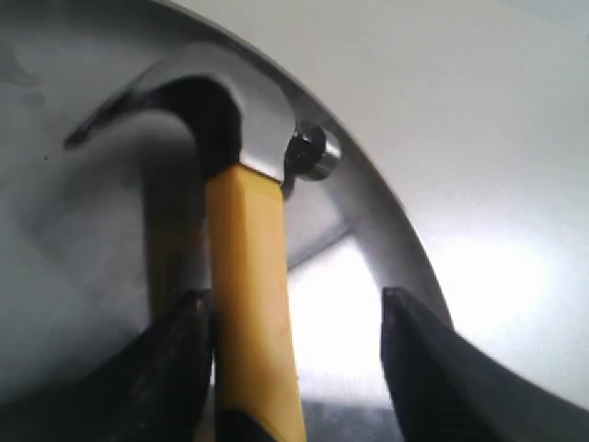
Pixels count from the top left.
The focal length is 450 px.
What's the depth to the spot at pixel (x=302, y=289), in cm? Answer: 17.9 cm
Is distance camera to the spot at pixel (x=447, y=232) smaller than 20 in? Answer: yes
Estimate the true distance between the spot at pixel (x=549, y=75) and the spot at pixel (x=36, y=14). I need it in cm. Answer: 52.2 cm
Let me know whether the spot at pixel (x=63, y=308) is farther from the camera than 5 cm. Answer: yes
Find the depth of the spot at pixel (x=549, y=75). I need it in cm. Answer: 50.9 cm
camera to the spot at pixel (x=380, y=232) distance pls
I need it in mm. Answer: 213 mm
